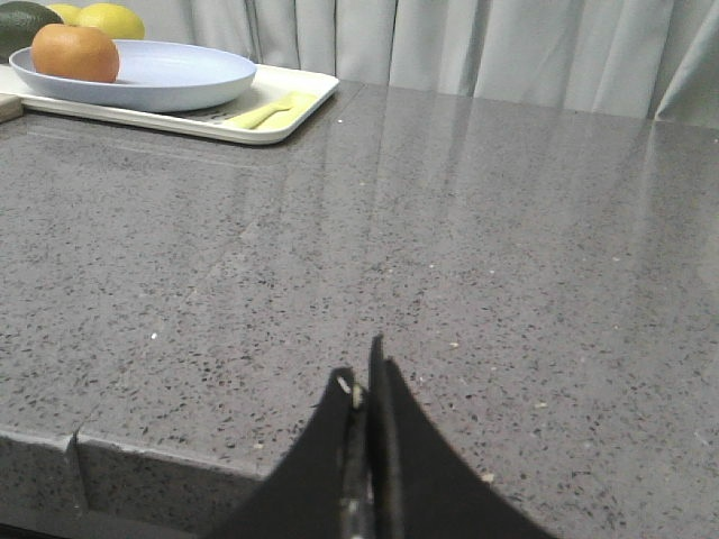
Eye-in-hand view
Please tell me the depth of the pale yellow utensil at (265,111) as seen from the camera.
It's 21.1 inches away.
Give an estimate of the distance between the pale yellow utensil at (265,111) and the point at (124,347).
It's about 14.0 inches.
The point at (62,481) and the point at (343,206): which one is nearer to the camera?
The point at (62,481) sits closer.
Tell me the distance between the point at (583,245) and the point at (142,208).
I'd say 11.0 inches.
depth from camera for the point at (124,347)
Its depth is about 9.1 inches.
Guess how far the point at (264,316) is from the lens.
Close to 10.2 inches.
